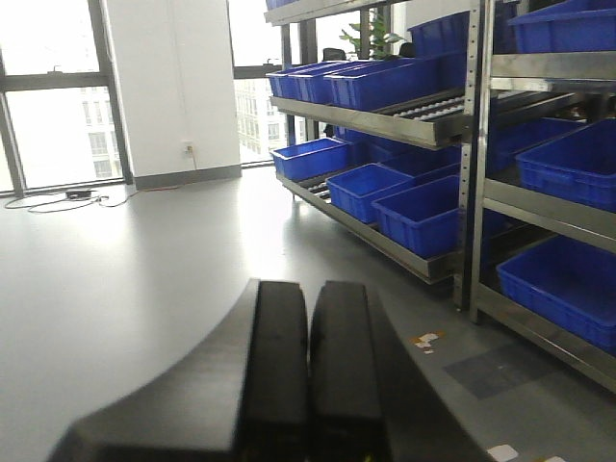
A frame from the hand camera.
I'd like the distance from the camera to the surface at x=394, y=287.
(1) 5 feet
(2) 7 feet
2
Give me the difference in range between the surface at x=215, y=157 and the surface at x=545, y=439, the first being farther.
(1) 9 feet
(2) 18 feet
1
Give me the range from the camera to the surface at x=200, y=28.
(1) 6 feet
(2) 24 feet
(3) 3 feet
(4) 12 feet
4
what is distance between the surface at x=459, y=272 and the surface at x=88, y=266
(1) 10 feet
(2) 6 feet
2
